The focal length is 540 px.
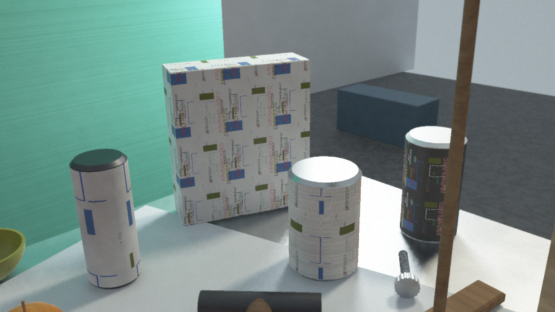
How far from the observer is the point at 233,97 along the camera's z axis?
24.64 inches

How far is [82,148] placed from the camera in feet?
2.746

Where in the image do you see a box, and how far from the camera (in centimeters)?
(235, 132), 64.2 centimeters

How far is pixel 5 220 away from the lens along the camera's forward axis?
2.566 feet

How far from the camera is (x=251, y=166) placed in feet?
2.180

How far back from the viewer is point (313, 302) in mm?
471

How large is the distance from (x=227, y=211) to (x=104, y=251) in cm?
18.9

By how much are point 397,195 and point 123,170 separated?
1.270 ft

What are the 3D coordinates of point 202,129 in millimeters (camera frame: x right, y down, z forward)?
(-88, -31, 625)

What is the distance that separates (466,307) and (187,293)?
26.3 cm

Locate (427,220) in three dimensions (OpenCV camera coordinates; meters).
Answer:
(0.167, 0.072, 0.598)

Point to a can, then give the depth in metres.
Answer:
(324, 218), 0.513 metres

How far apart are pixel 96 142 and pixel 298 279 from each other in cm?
45.8

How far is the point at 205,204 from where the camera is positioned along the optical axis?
2.160 ft

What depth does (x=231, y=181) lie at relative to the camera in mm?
661

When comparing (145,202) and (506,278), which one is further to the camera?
(145,202)

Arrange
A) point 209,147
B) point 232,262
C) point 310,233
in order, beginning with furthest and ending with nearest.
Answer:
point 209,147 → point 232,262 → point 310,233

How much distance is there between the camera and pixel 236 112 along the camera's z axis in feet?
2.079

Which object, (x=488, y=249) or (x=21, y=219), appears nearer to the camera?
(x=488, y=249)
